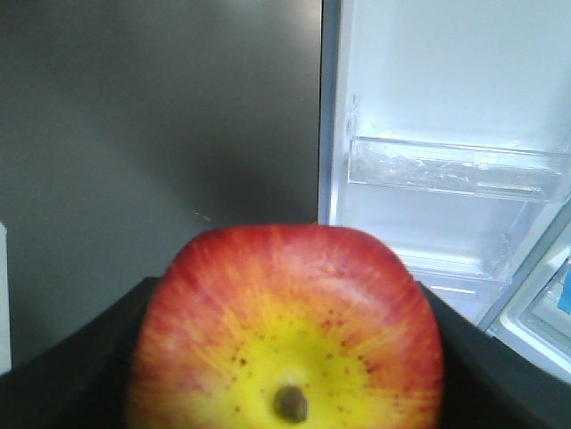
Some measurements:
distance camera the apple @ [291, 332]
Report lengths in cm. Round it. 9 centimetres.
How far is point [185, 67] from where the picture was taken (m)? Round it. Somewhere near 1.93 metres.
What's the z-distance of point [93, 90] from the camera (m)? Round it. Its depth is about 1.85 metres.
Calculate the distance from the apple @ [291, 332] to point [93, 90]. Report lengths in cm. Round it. approx 199 centimetres
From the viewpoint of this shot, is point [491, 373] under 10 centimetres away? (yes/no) yes
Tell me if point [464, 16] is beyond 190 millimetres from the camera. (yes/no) yes
